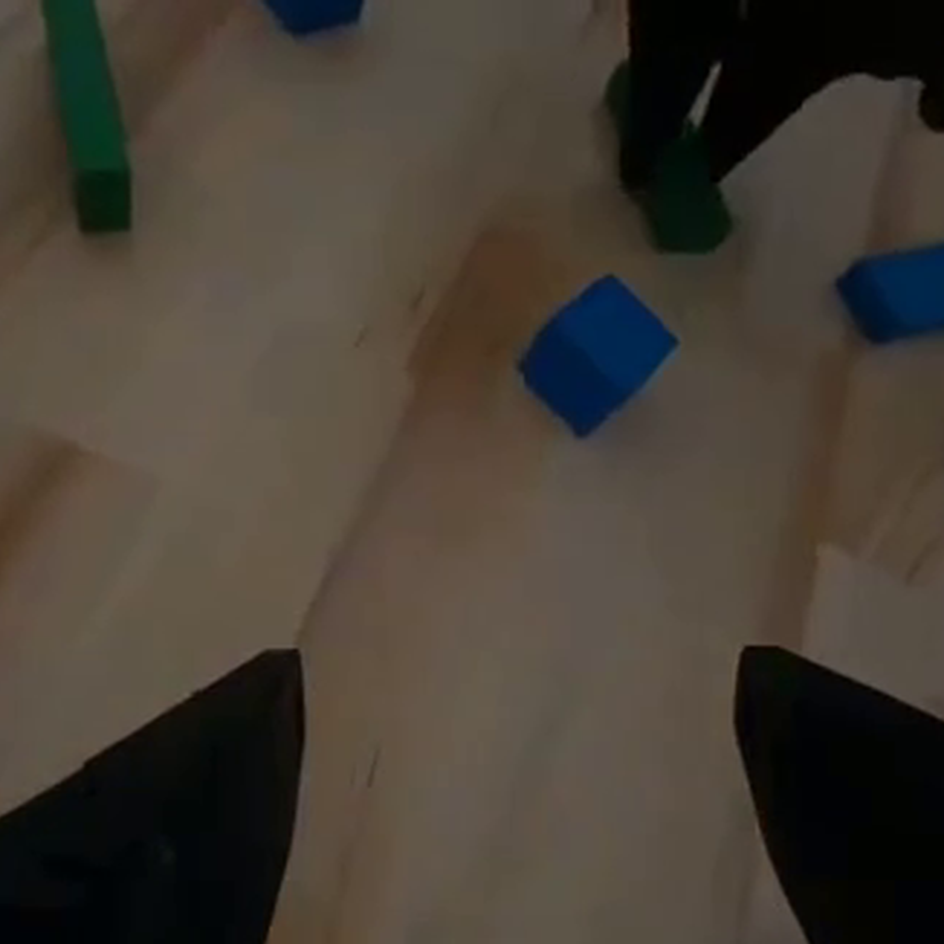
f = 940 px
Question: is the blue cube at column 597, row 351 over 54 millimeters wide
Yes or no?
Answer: no

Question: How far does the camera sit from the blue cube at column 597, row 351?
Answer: about 26.7 centimeters

